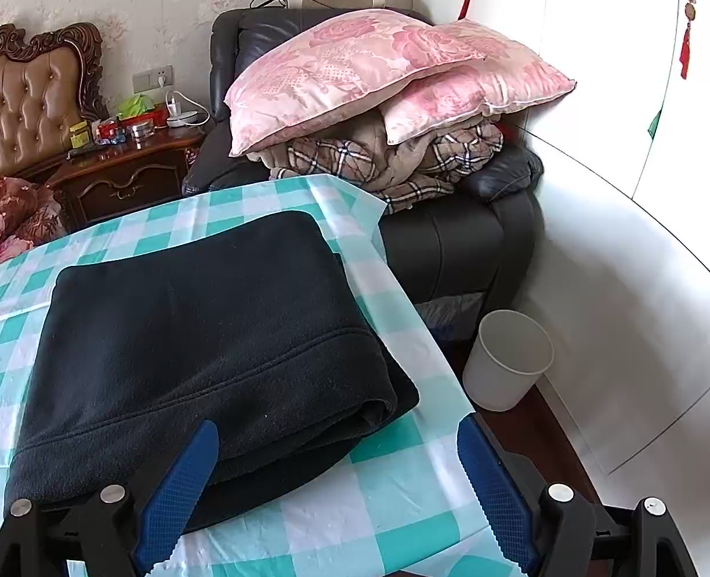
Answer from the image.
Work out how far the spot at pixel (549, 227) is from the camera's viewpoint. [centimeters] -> 90.0 cm
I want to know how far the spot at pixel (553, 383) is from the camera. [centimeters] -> 95.9 cm
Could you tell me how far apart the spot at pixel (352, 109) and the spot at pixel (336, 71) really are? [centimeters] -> 9.2 cm
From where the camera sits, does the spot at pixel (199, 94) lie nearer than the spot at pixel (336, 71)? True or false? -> False
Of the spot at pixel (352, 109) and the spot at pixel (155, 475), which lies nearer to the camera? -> The spot at pixel (155, 475)
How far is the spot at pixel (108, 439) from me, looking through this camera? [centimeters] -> 18.2 cm
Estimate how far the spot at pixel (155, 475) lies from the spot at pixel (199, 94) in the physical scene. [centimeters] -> 157.8 cm
